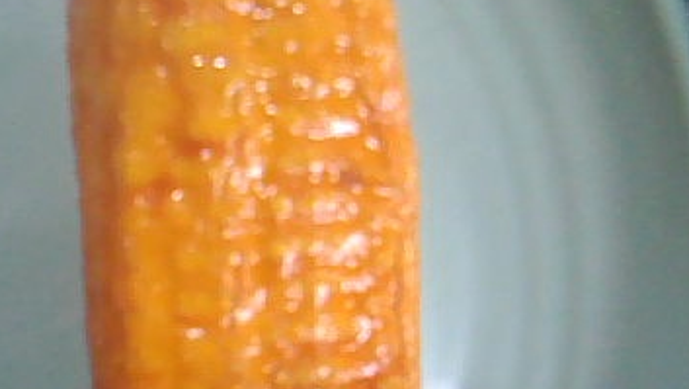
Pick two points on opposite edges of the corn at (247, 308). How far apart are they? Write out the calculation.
True size ≈ 3.1 cm
Opposite edges: (89, 317), (420, 299)
Apparent size = √((420 − 89)² + (317 − 299)²) = 331 px
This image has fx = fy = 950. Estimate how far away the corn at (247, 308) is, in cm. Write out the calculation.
Depth = focal length × true size / apparent size = 950 × 3.1 / 331 = 8.9 cm
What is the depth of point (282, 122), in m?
0.083
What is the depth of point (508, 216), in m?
0.159
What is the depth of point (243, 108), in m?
0.082
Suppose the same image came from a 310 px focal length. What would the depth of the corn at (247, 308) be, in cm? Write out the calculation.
Depth = focal length × true size / apparent size = 310 × 3.1 / 331 = 2.9 cm
